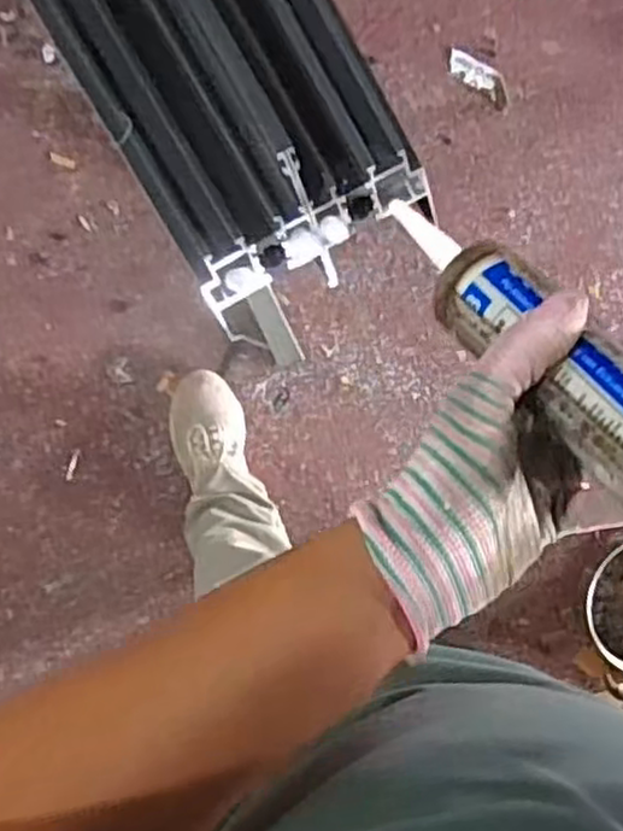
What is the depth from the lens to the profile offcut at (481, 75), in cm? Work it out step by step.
Edges: (448, 56), (507, 96)
Real span across the line of sight ≈ 11.4 cm
Apparent span = √((507 − 448)² + (96 − 56)²) = 71 px
Focal length ≈ 860 px
Distance from the camera = focal length × real span / apparent span = 860 × 11.4 / 71 = 138.1 cm
